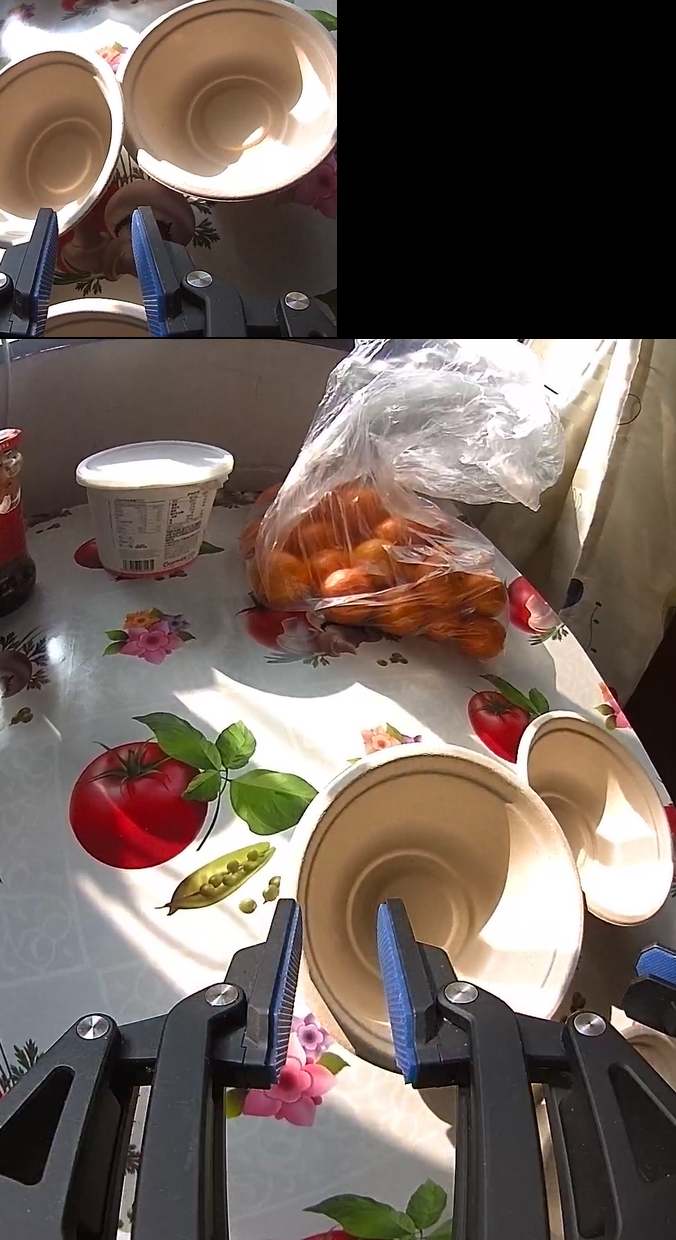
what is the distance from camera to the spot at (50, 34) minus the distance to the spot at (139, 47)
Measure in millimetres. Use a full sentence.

Subtracting the depth of the spot at (139, 47) from that of the spot at (50, 34) gives 106mm.

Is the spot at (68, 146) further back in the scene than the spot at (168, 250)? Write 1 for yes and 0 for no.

1

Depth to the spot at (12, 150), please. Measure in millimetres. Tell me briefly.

The scene depth at the spot at (12, 150) is 223mm.

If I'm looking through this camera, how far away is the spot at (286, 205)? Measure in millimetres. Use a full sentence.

Looking through the camera, the spot at (286, 205) is about 183mm away.

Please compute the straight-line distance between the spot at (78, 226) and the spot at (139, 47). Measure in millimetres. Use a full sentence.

As the crow flies, the spot at (78, 226) to the spot at (139, 47) is 120mm.

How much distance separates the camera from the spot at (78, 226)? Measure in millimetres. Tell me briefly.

Measured from the camera, the spot at (78, 226) is 205mm away.

